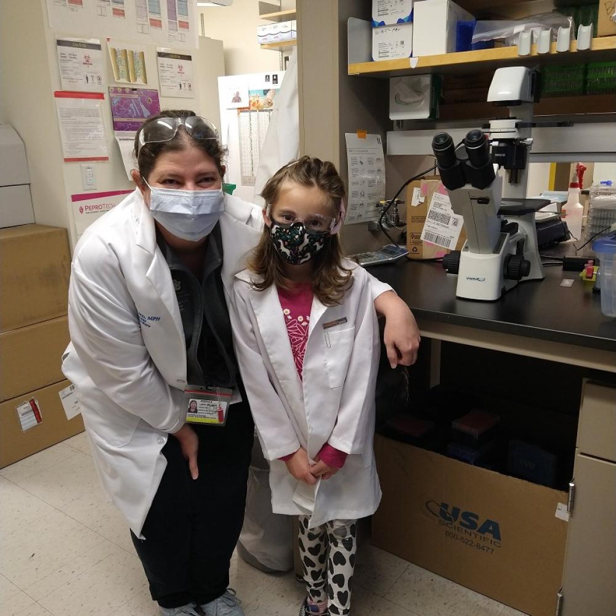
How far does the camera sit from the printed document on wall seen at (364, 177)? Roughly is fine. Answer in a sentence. The estimated depth of the printed document on wall seen at (364, 177) from the camera is 2.4 meters.
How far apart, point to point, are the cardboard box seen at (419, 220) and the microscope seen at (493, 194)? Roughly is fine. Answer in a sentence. As the crow flies, the cardboard box seen at (419, 220) to the microscope seen at (493, 194) is 0.5 meters.
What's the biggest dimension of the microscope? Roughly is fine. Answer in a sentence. In the real world, the longest dimension of the microscope is about 0.5 meters.
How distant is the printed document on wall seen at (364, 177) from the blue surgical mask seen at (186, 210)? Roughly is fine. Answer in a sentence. Measured point to point, the blue surgical mask seen at (186, 210) and the printed document on wall seen at (364, 177) are 0.7 meters apart.
